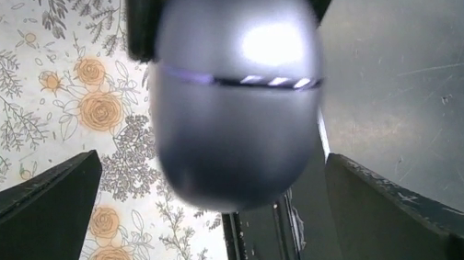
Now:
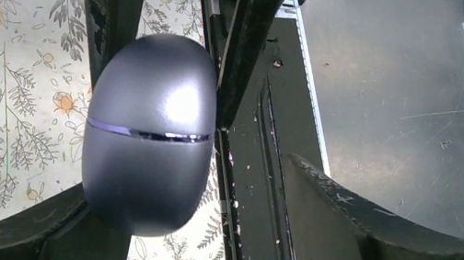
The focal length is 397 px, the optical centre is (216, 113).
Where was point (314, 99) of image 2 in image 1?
hidden
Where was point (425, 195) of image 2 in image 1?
[426, 151]
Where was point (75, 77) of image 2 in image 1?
[60, 55]
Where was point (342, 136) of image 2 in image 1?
[338, 97]
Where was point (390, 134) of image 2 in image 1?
[388, 92]
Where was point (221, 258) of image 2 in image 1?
[219, 225]
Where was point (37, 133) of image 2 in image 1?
[25, 114]
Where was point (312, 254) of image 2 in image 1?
on the gripper
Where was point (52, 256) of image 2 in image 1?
on the gripper
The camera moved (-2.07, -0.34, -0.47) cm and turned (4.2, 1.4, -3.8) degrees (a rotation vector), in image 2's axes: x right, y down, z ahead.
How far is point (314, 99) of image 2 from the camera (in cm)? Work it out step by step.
Match in image 1: hidden, so can't triangulate
Estimated depth ≈ 49.5 cm
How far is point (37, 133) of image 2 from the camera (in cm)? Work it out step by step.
Match in image 1: (25, 114)
Lens distortion: small
With the camera's turn undone = (25, 114) rotated by (-4.2, -1.4, 3.8) degrees = (12, 130)
Parallax in x = 12 - 37 = -25 px
Pixels from centre = 12 - 216 = -204 px
Depth = (focal length · move right - pixels from centre · move ahead) / parallax = (397 · (-2.07) - (-204) · (-0.47)) / (-25) = (-821.79 - 95.88) / (-25) = -917.67 / (-25) = 36.7 cm
